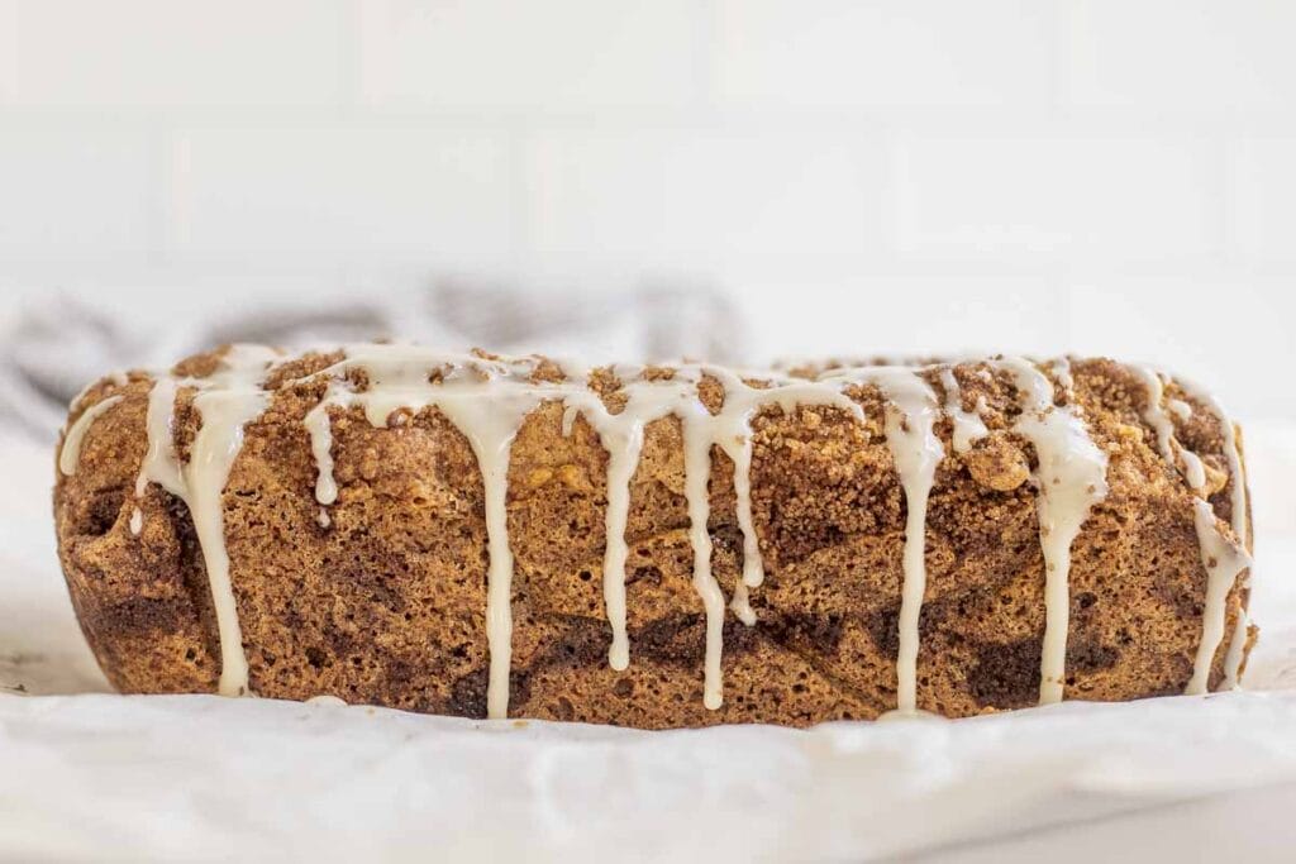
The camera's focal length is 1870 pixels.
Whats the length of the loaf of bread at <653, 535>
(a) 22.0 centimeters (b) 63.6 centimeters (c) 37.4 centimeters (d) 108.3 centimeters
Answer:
a
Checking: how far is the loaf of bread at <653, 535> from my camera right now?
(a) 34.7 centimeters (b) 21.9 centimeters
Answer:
a
